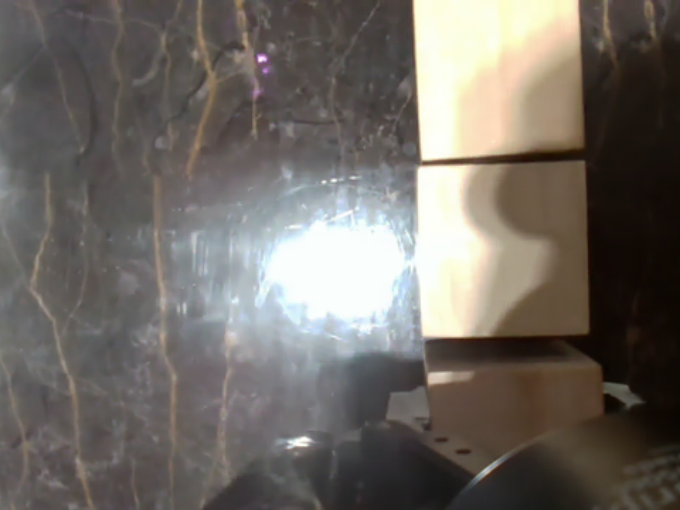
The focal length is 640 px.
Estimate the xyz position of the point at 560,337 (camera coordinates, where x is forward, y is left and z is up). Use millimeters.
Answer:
(191, -67, -25)

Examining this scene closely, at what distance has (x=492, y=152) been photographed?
18.3cm

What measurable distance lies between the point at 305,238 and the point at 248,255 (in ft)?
0.072

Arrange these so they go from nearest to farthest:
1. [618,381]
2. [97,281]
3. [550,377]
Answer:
[550,377] → [618,381] → [97,281]

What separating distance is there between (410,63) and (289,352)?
115 millimetres

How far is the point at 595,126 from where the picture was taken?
8.91 inches

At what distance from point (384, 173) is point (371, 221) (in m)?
0.018

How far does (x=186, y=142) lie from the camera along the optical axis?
242mm

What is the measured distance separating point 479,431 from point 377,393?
0.067 metres

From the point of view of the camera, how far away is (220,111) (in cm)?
24.1

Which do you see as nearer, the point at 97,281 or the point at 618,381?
the point at 618,381

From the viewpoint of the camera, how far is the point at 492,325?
0.601 ft

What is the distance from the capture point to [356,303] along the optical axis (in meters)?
0.237

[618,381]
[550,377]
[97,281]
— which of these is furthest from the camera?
[97,281]

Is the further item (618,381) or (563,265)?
(618,381)

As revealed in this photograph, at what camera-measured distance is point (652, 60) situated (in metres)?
0.224

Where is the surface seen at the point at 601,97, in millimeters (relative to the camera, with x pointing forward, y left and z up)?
(226, -94, 57)

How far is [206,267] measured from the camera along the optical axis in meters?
0.242

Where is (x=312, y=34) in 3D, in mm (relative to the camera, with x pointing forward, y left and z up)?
(237, 10, 80)

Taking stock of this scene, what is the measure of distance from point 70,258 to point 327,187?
9.9 cm

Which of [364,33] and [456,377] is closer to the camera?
[456,377]

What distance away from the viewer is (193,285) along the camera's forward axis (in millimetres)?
243

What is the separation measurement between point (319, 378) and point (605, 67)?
0.505 feet
